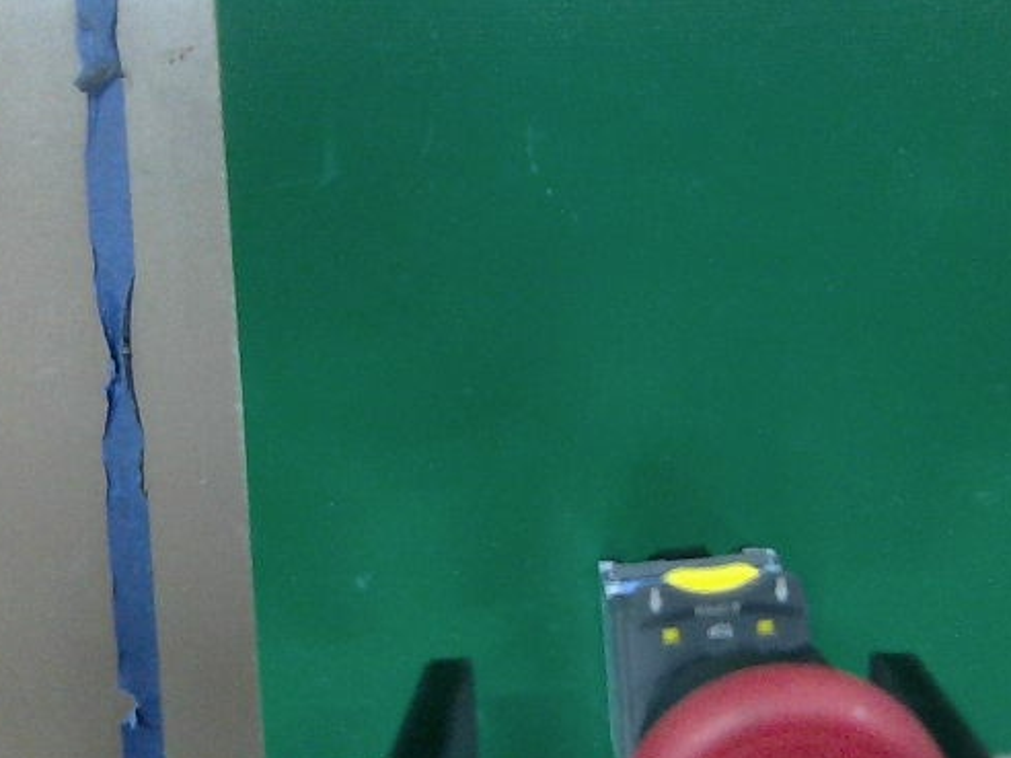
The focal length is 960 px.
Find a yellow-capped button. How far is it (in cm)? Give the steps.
Pixel: (724, 578)
Endpoints: (669, 584), (761, 574)
Size in pixels = sqrt((761 - 669)**2 + (584 - 574)**2) = 93 px
Actual size ~ 1.6 cm
Depth = focal length * actual size / size in pixels = 960 * 1.6 / 93 = 16.5 cm
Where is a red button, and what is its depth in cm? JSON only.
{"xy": [779, 756], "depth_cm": 11.9}
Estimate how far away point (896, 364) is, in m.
0.172
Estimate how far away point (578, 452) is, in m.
0.169
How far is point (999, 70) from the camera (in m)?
0.171
